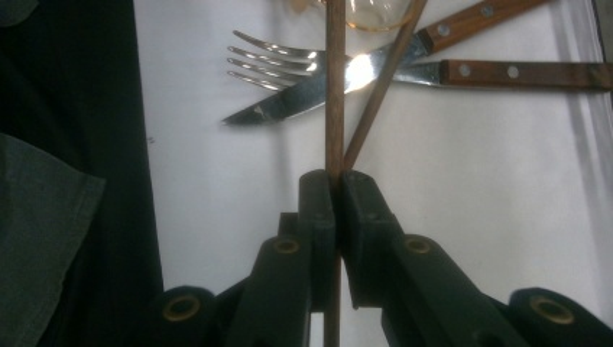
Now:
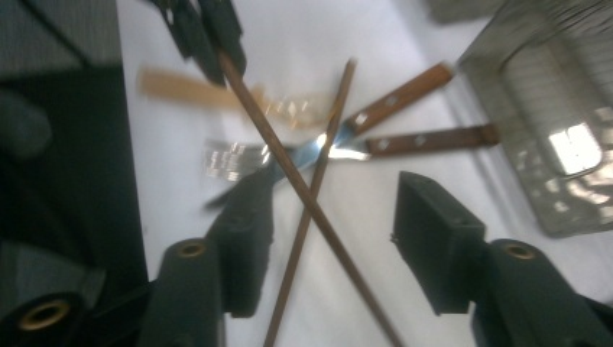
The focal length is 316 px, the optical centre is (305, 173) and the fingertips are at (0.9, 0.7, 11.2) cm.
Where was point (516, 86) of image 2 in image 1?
out of view
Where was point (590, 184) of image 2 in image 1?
out of view
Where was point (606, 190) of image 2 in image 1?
out of view
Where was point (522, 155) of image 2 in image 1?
out of view
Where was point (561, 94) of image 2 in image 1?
out of view
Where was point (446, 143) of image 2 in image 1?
[544, 81]
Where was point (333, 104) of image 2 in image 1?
[409, 6]
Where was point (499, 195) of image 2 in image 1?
[590, 158]
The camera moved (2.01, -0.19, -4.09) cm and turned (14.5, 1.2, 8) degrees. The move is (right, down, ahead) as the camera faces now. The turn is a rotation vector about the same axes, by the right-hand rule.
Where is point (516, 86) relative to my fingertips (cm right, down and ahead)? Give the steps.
Match in image 1: out of view, so can't triangulate
Depth by eye ~ 20.2 cm
Right of the camera ~ 13.7 cm
Down from the camera ~ -5.7 cm
From the fingertips = (right, down, depth) - fingertips = (13.7, -5.7, 20.2) - (0.9, 0.7, 11.2) = (12.8, -6.4, 9.0) cm
Between the fingers? no
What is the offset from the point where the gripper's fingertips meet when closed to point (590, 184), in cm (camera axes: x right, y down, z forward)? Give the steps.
Match in image 1: out of view, so can't triangulate
Depth by eye ~ 17.2 cm
Right of the camera ~ 15.7 cm
Down from the camera ~ 0.6 cm
From the fingertips = (right, down, depth) - fingertips = (15.7, 0.6, 17.2) - (0.9, 0.7, 11.2) = (14.8, -0.1, 6.0) cm
Between the fingers? no
